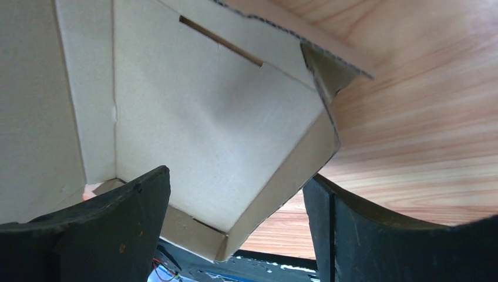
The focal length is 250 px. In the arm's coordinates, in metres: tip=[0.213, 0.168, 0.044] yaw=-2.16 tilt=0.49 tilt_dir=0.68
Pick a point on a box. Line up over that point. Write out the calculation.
Box: at (149, 83)
Going straight down, the gripper lands at: (252, 147)
Gap right in the image ≈ -0.068 m
Gap up in the image ≈ 0.034 m
Image right, in the arm's axes = (cos(yaw), sin(yaw)) = (cos(-2.16), sin(-2.16)) = (-0.556, -0.831)
Image up, in the arm's axes = (-sin(yaw), cos(yaw)) = (0.831, -0.556)
Move = gap right × image right + gap up × image up = -0.068 × (-0.556, -0.831) + 0.034 × (0.831, -0.556) = (0.066, 0.038) m
Goal = tip + move = (0.213, 0.168) + (0.066, 0.038) = (0.279, 0.206) m
Distance to move = √(0.066² + 0.038²) = 0.076 m
Lined up before moving (within 0.02 m)? 0.076 ≥ 0.02, so no
